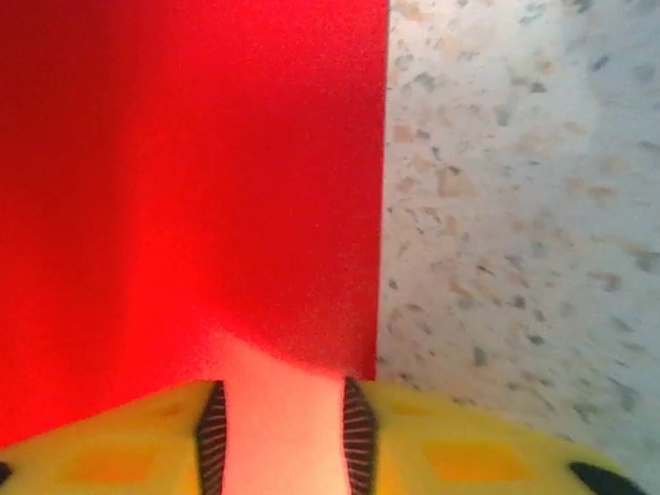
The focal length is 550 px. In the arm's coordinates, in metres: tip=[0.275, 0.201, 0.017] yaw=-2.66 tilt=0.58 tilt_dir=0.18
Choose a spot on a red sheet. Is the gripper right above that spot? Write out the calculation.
Red sheet: at (106, 74)
Spot straight below the gripper: (309, 382)
Gap right in the image ≈ -0.039 m
Gap up in the image ≈ 0.055 m
Image right, in the arm's axes = (cos(yaw), sin(yaw)) = (cos(-2.66), sin(-2.66)) = (-0.886, -0.463)
Image up, in the arm's axes = (-sin(yaw), cos(yaw)) = (0.463, -0.886)
Move = gap right · image right + gap up · image up = -0.039 · (-0.886, -0.463) + 0.055 · (0.463, -0.886) = (0.060, -0.031) m
Target = tip + move = (0.275, 0.201) + (0.060, -0.031) = (0.335, 0.170) m
Distance to move = √(0.060² + (-0.031)²) = 0.068 m
Lined up (within 0.02 m)? 0.068 ≥ 0.02, so no
